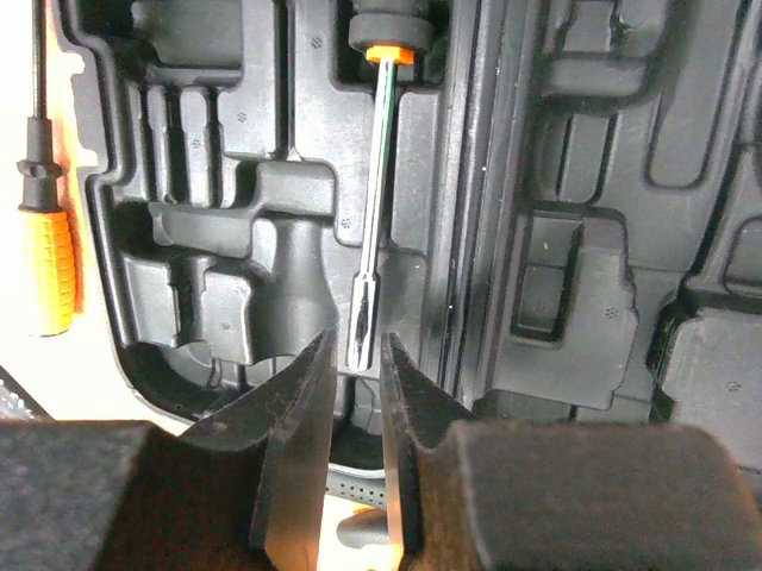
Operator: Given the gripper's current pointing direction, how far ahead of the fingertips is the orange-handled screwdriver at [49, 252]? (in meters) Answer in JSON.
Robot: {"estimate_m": 0.079}
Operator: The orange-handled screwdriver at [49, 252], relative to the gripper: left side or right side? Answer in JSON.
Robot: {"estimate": "left"}
